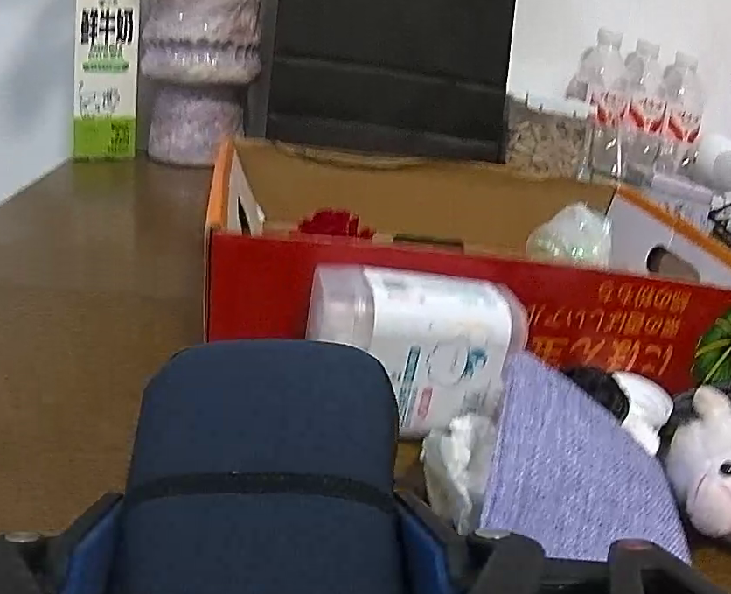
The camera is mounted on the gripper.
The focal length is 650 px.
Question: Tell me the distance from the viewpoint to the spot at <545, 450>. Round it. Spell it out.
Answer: twenty-two centimetres

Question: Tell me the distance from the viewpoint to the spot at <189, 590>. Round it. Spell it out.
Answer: eleven centimetres

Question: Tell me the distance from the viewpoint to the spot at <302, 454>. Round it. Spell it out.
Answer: fourteen centimetres

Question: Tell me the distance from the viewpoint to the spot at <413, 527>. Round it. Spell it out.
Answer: twelve centimetres

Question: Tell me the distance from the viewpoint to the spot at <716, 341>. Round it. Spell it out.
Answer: thirty-three centimetres

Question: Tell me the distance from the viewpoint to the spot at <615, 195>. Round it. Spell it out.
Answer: fifty-four centimetres

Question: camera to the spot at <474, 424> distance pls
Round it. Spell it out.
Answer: twenty-three centimetres

